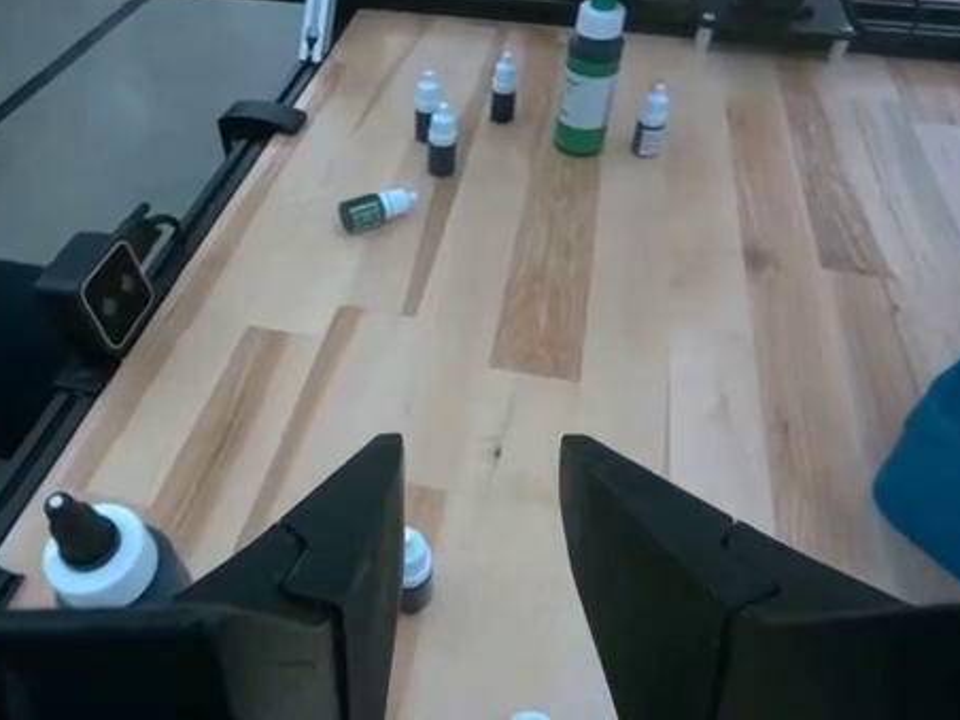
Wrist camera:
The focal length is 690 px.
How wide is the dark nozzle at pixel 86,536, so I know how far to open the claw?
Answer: Best guess: 1.3 cm.
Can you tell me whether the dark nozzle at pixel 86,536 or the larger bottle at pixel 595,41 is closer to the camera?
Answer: The closer one is the dark nozzle.
